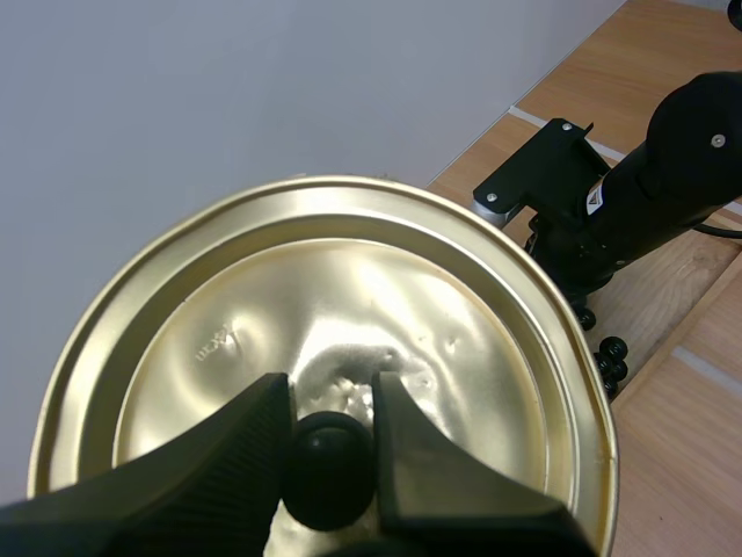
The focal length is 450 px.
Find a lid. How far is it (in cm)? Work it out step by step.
Location: (328, 281)
Endpoints: (79, 324), (598, 377)
Apparent span = sqrt((598 - 79)^2 + (377 - 324)^2) = 522 px
Actual span: about 15.6 cm
Distance = focal length * actual span / apparent span = 450 * 15.6 / 522 = 13.4 cm
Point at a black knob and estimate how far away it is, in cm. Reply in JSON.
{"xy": [328, 472], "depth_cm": 11.0}
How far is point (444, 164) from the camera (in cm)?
54.6
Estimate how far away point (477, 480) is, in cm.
6.5
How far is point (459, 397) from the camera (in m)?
0.144
